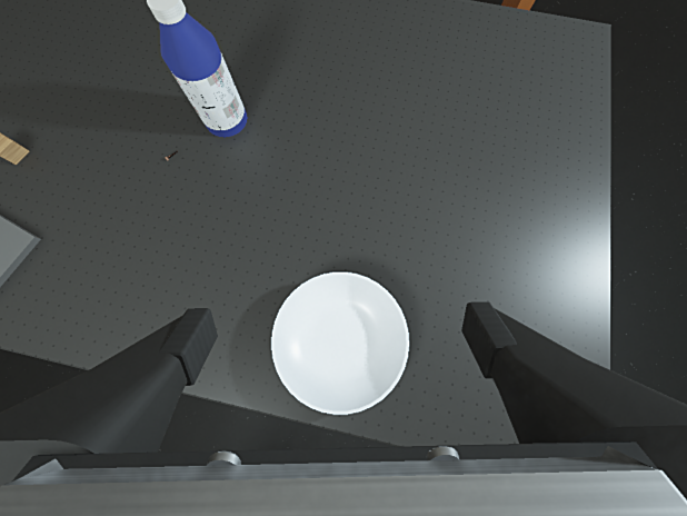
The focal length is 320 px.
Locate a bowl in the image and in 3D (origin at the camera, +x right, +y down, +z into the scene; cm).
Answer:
(340, 343), at (-0.4, 10.0, 37.5)

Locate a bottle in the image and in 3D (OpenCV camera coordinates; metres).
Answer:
(197,65), at (-0.156, -0.206, 0.339)

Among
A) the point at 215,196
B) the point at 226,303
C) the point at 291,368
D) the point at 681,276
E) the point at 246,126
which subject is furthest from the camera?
the point at 681,276

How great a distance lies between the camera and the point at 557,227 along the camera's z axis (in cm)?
41.7

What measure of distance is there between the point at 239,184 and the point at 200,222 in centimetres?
7.3

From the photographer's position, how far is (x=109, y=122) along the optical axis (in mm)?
457

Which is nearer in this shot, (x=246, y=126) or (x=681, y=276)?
(x=246, y=126)

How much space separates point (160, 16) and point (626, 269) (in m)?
1.55

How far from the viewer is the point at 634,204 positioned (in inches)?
49.65

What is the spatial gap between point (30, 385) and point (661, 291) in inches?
88.87

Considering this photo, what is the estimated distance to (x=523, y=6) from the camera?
4.127ft

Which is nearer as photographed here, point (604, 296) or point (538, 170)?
point (604, 296)

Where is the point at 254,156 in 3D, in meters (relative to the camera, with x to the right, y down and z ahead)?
(-0.126, -0.142, 0.443)

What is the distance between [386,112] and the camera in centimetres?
46.2

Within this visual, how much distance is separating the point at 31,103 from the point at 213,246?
14.16 inches

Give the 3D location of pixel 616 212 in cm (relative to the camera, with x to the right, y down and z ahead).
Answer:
(107.8, -17.9, 125.1)

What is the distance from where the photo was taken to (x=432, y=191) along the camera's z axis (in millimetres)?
430

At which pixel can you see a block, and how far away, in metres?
[8, 148], 0.422 metres

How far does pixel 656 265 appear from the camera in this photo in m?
1.20

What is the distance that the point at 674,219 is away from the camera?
4.082 feet
